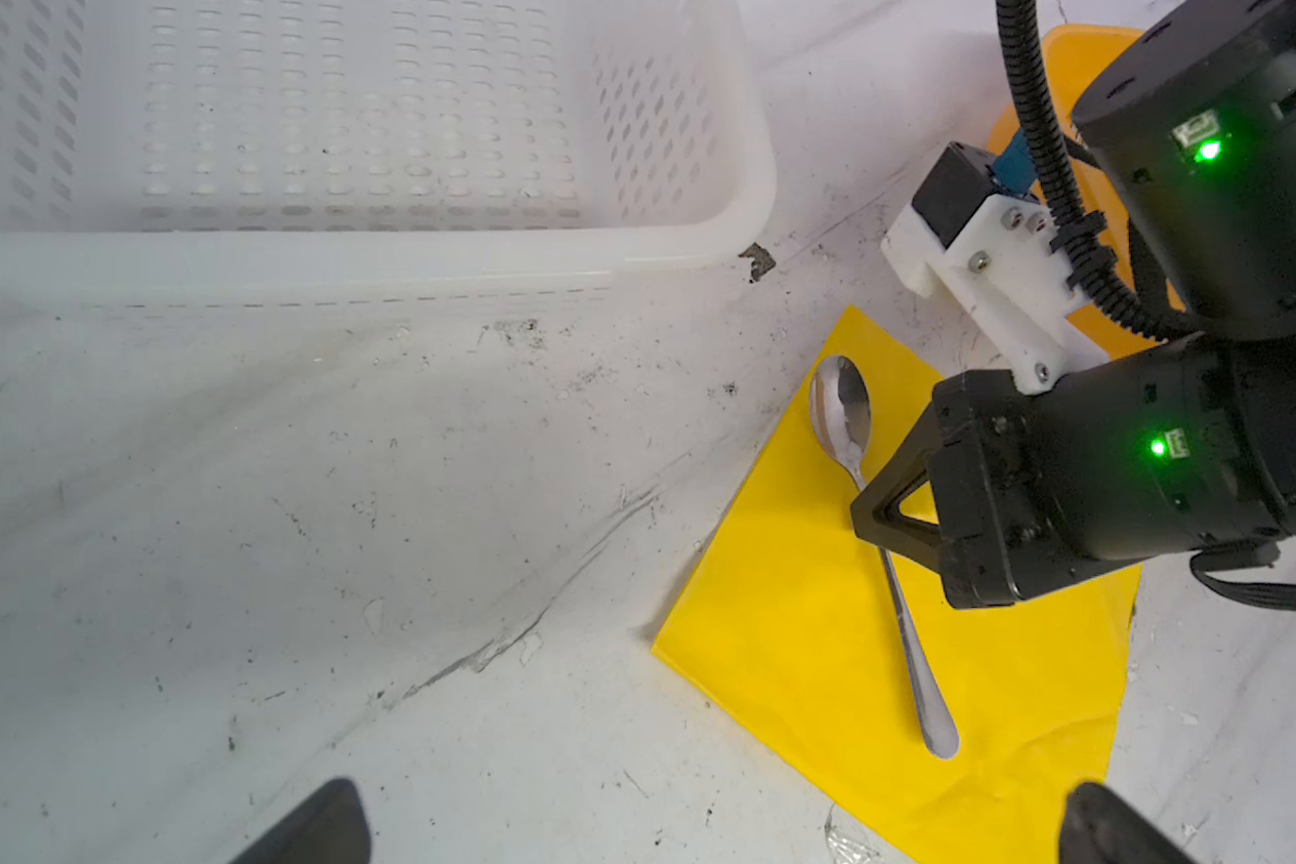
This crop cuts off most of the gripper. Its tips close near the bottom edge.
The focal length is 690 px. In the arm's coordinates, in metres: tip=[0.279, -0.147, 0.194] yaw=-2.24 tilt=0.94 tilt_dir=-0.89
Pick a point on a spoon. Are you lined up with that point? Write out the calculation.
Spoon: at (894, 590)
Going straight down, the gripper lands at: (572, 799)
Error right in the image ≈ 0.133 m
Error up in the image ≈ 0.076 m
Image right, in the arm's axes = (cos(yaw), sin(yaw)) = (cos(-2.24), sin(-2.24)) = (-0.620, -0.784)
Image up, in the arm's axes = (-sin(yaw), cos(yaw)) = (0.784, -0.620)
Move = error right × image right + error up × image up = 0.133 × (-0.620, -0.784) + 0.076 × (0.784, -0.620) = (-0.023, -0.151) m
Goal = tip + move = (0.279, -0.147) + (-0.023, -0.151) = (0.256, -0.298) m
Length of the move = √((-0.023)² + (-0.151)²) = 0.153 m
Lined up (within 0.02 m)? 0.153 ≥ 0.02, so no
